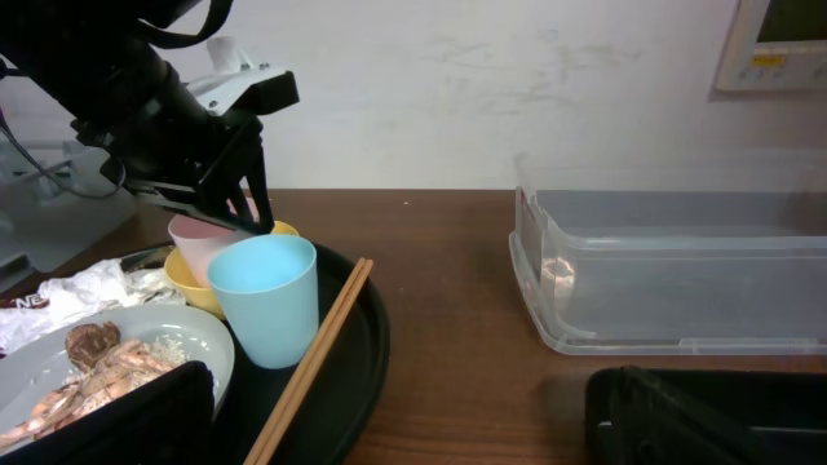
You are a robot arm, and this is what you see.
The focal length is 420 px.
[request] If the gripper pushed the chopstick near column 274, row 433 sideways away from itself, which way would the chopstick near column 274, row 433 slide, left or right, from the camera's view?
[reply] Left
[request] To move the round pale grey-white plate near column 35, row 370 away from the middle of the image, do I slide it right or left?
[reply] Left
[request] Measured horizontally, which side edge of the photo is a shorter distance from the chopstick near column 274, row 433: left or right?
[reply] Left
